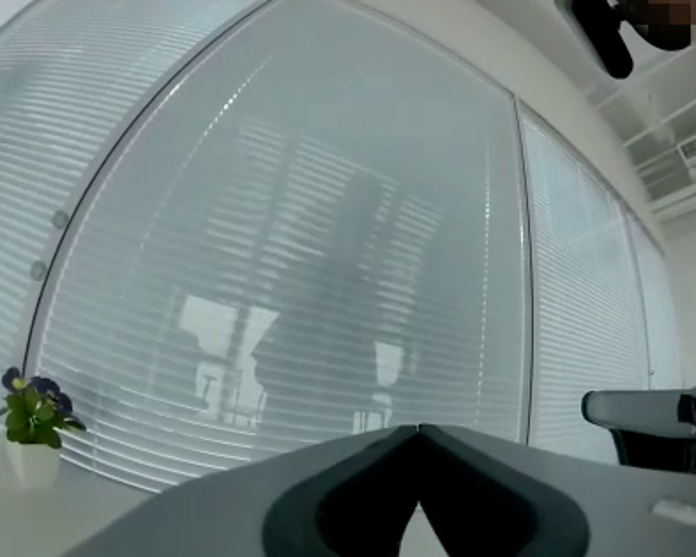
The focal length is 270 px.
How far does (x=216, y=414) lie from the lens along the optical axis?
419mm

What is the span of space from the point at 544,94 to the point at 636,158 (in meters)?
1.734

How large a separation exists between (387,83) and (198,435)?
39.52 inches

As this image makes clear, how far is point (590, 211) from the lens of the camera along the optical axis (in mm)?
942

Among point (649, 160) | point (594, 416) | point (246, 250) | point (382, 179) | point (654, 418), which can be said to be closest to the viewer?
point (654, 418)

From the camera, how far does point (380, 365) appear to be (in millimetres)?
506

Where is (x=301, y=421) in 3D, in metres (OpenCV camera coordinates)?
(-0.091, 0.248, 0.444)

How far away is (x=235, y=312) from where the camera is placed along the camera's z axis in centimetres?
47.4

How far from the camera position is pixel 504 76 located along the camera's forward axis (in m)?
1.005

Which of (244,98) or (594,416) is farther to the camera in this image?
(244,98)

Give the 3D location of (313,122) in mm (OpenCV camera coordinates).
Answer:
(-98, -380, 627)

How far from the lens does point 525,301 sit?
64.8 centimetres

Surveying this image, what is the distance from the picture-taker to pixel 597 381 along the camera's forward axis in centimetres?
65.1

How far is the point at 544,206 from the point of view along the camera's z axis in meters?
0.805

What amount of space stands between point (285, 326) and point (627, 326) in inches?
57.40

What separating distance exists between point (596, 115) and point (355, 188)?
2557mm

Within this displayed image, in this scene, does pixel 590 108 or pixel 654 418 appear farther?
pixel 590 108

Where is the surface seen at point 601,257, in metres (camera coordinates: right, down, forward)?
(1.133, -0.116, 0.862)

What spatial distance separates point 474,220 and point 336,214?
1.274ft

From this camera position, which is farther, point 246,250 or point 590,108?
point 590,108

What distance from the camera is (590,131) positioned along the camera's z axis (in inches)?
49.41

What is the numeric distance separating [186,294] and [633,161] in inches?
137.16

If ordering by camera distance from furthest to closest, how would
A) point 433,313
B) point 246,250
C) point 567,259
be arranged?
point 567,259 > point 433,313 > point 246,250
